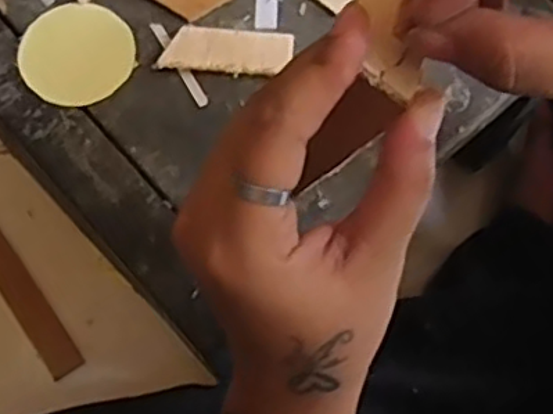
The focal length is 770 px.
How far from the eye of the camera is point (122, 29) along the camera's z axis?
0.370 meters

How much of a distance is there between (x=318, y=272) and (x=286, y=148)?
40 mm

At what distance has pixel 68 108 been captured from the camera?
0.357 meters

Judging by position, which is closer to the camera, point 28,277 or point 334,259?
point 334,259

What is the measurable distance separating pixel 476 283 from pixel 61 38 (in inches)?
11.22

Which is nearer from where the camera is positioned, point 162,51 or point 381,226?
point 381,226

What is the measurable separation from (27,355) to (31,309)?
0.104ft

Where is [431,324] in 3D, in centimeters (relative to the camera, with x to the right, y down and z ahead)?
(9.4, 7.2, 47.4)

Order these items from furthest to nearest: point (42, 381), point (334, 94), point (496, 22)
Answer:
point (42, 381) > point (334, 94) > point (496, 22)

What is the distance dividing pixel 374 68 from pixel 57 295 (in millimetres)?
380

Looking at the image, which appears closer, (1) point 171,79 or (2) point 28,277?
(1) point 171,79

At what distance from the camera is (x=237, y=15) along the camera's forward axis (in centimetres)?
37.4

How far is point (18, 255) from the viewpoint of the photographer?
54.1cm

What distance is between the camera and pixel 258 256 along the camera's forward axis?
0.211 meters

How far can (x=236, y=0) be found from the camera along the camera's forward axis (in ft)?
1.233

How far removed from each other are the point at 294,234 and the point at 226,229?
2.1 cm

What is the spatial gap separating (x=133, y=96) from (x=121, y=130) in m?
0.018

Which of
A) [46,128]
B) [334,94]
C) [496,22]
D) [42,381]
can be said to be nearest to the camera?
[496,22]

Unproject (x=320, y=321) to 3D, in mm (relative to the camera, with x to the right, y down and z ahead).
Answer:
(13, 34, 226)

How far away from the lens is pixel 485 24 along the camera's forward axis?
0.616 feet

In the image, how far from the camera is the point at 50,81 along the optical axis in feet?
1.181

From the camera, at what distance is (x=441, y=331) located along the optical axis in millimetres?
467

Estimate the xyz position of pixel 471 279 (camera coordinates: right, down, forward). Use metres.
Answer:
(0.122, 0.045, 0.486)
